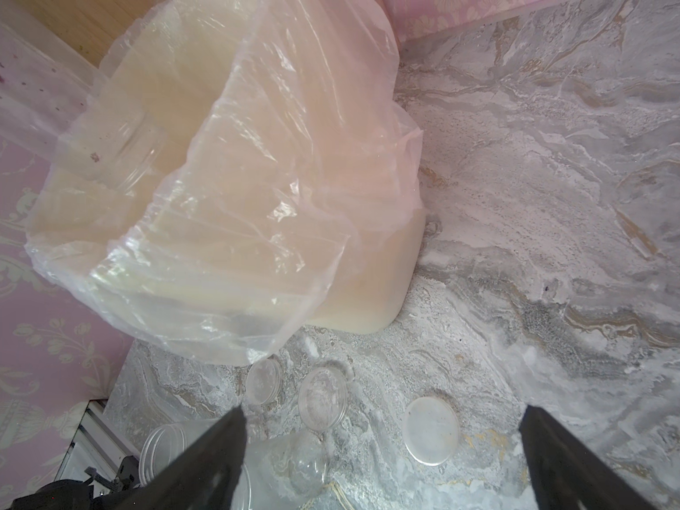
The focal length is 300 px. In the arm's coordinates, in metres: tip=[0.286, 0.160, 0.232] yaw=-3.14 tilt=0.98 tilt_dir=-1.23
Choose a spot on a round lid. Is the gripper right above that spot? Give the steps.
Round lid: at (431, 426)
Spot straight below the gripper: (489, 414)
Offset right in the picture ≈ -0.057 m
Offset up in the picture ≈ -0.011 m
Picture right, in the arm's axes = (cos(yaw), sin(yaw)) = (cos(-3.14), sin(-3.14)) = (-1.000, -0.002)
Picture up, in the arm's axes = (-sin(yaw), cos(yaw)) = (0.002, -1.000)
Move = offset right × picture right + offset up × picture up = -0.057 × (-1.000, -0.002) + (-0.011) × (0.002, -1.000) = (0.057, 0.011) m
Target = tip + move = (0.286, 0.160) + (0.057, 0.011) = (0.343, 0.171) m
Length of the move = √(0.057² + 0.011²) = 0.058 m
Lined up (within 0.02 m)? 0.058 ≥ 0.02, so no
